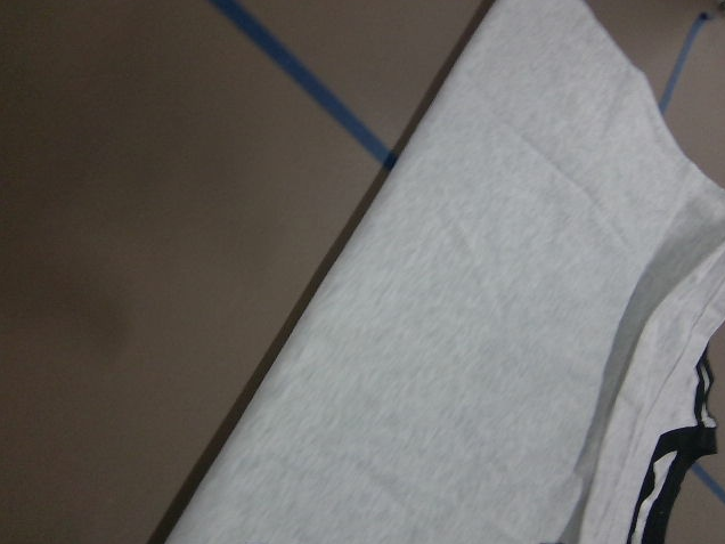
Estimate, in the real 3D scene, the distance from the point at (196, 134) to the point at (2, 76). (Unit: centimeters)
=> approx. 7.0 cm
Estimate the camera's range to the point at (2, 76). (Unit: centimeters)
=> approx. 18.8 cm
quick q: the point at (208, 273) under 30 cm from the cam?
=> yes
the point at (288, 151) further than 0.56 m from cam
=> no
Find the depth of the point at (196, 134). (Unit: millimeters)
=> approx. 226 mm
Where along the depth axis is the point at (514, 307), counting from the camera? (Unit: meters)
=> approx. 0.334 m
